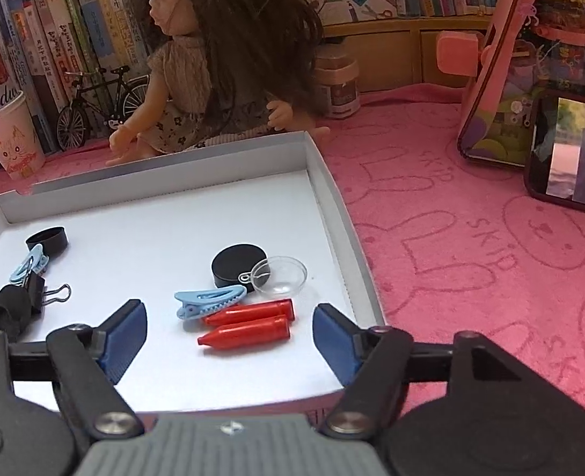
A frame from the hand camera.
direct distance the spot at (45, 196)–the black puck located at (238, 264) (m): 0.210
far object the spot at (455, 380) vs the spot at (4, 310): spot at (4, 310)
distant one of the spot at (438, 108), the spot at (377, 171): spot at (438, 108)
